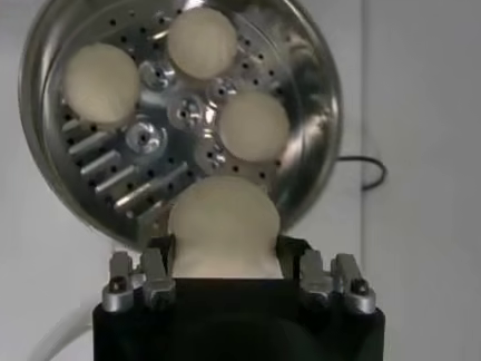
gripper opening for the dough located at 200,32:
72 millimetres
